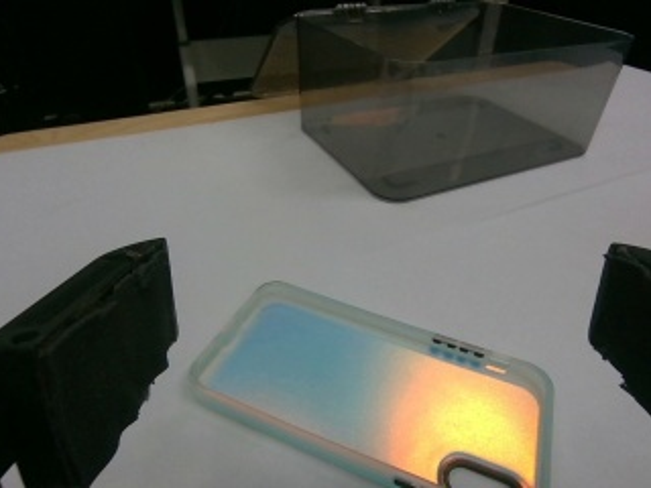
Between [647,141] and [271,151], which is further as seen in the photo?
[647,141]

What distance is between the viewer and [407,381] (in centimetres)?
20.0

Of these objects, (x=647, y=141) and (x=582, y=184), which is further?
(x=647, y=141)

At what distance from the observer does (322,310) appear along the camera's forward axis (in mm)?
234

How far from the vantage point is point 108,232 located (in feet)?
0.942

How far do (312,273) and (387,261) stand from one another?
0.153ft

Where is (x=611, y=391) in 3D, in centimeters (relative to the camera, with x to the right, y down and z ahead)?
(13.1, 6.7, 19.5)

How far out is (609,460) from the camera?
0.171 meters

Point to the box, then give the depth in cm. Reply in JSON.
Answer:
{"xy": [460, 96], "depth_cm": 28.5}

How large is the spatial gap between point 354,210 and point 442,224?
0.200 ft

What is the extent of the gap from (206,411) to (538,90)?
0.302 metres

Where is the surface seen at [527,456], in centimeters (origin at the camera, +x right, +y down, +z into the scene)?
(8.1, 8.5, 17.2)

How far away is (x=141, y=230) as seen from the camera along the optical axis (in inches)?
11.37

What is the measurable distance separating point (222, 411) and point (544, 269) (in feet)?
0.652

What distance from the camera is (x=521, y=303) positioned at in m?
0.239

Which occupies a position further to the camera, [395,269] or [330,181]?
[330,181]

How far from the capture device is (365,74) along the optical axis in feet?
0.957

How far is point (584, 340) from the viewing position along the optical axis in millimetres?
218

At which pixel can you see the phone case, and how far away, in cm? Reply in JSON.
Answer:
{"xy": [373, 391], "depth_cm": 19.5}
